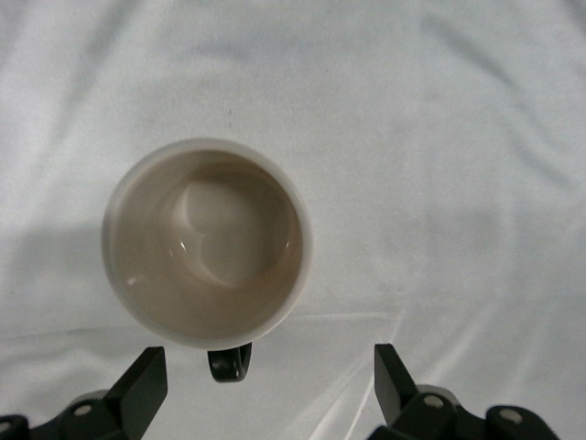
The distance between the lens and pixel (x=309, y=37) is 23 centimetres.
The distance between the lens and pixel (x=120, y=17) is 22 centimetres.
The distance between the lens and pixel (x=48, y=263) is 24 centimetres.
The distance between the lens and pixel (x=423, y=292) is 24 centimetres.
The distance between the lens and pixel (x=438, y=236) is 24 centimetres.
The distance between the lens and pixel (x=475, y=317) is 24 centimetres.
